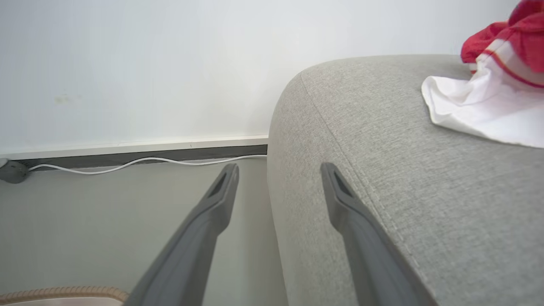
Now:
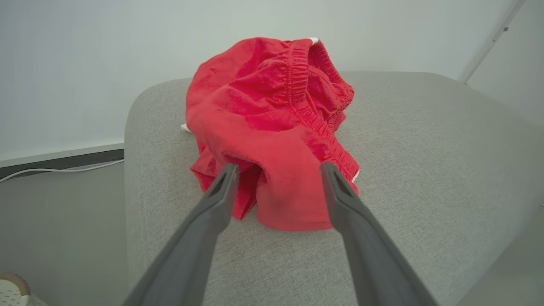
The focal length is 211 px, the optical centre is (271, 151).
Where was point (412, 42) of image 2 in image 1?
out of view
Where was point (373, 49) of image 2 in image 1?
out of view
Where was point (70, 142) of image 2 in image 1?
[190, 134]
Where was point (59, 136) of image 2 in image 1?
[181, 127]
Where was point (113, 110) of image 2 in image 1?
[236, 104]
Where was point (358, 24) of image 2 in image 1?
out of view
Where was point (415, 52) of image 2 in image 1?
out of view
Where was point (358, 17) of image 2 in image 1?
out of view
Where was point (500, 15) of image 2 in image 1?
out of view
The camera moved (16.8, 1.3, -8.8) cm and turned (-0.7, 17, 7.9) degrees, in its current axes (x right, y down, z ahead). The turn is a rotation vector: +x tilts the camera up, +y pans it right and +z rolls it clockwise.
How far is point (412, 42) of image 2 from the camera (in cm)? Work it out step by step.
In image 1: out of view, so can't triangulate
Estimated depth ~ 67.7 cm
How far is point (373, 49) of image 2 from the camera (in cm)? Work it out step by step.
In image 1: out of view, so can't triangulate
Estimated depth ~ 63.9 cm
